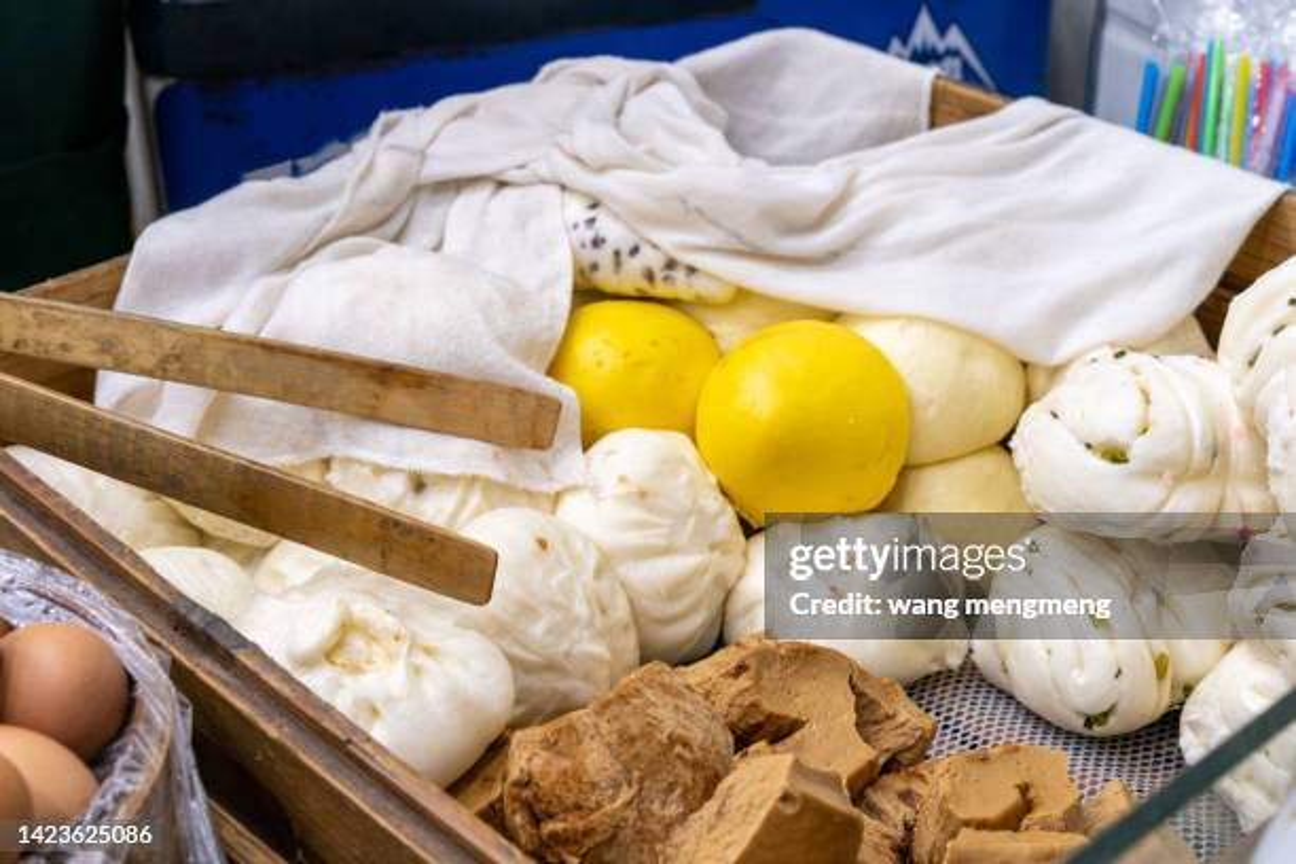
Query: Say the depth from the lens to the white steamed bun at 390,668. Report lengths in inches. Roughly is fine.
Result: 31 inches.
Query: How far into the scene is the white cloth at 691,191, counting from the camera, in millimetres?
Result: 964 millimetres.
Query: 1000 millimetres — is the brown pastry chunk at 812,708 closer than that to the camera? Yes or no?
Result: Yes.
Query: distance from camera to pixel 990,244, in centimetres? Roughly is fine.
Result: 97 centimetres.
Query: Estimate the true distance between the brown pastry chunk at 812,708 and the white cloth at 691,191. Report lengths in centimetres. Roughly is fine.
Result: 28 centimetres.
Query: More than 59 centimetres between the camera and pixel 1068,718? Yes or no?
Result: Yes.
